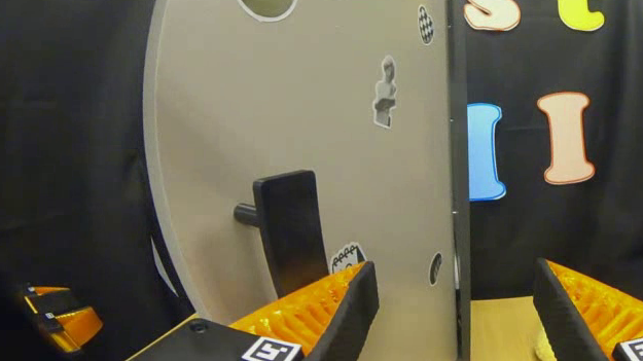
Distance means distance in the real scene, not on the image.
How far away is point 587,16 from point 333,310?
3.751 ft

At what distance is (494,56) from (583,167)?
0.464 meters

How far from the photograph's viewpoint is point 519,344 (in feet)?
1.926

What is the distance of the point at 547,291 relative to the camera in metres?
0.106

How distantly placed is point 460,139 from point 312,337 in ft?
1.138

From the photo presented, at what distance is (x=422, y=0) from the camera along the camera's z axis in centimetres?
29.0

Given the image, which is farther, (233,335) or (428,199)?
(428,199)

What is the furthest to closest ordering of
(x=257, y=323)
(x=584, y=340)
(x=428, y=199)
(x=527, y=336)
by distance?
(x=527, y=336) → (x=428, y=199) → (x=257, y=323) → (x=584, y=340)

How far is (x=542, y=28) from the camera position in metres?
0.707

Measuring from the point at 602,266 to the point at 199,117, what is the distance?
112.2cm

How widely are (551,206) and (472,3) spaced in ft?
2.393

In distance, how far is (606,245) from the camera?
707 mm

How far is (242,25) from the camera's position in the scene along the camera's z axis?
0.500 ft

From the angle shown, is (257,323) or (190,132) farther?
(190,132)

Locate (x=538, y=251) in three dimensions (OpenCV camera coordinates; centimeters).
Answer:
(60.6, 26.5, 79.5)

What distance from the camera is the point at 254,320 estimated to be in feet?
0.361

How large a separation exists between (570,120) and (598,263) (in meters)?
0.539

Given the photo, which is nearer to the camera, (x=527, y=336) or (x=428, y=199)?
(x=428, y=199)

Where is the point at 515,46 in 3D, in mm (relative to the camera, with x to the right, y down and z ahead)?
(533, -435, 741)

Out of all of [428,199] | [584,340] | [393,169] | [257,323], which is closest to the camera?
[584,340]

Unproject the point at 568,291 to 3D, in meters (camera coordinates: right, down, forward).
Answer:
(0.086, 0.054, 0.093)

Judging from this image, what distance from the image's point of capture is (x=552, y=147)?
0.743m

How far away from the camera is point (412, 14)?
280 millimetres
